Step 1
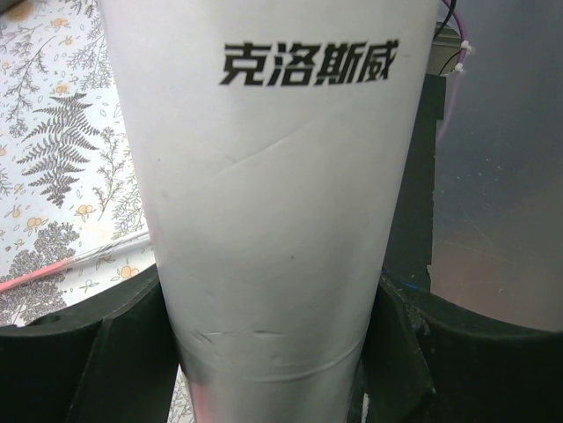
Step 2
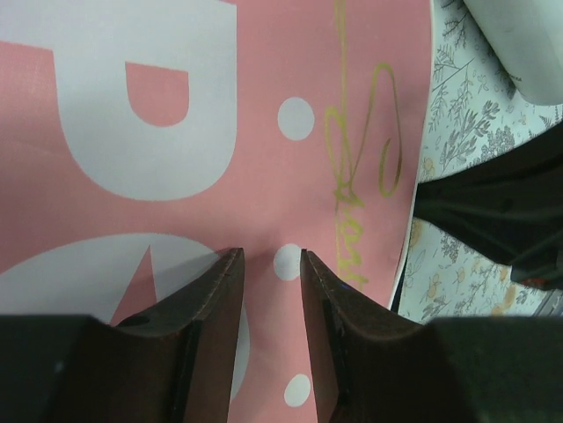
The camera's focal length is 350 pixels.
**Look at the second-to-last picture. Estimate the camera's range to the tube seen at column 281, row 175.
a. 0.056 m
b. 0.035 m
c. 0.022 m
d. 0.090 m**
a.

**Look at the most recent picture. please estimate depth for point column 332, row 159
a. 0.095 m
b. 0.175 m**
b.

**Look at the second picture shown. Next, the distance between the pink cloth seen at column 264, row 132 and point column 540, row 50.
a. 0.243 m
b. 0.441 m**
a.

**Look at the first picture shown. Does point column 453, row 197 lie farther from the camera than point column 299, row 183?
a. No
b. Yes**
b.

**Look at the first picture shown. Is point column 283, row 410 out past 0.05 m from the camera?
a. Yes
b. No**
a.

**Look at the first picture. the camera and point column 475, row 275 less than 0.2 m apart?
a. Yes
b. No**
b.

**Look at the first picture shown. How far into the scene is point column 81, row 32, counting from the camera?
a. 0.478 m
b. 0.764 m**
a.

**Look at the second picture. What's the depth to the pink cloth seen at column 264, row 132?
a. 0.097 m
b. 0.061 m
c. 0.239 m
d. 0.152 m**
d.

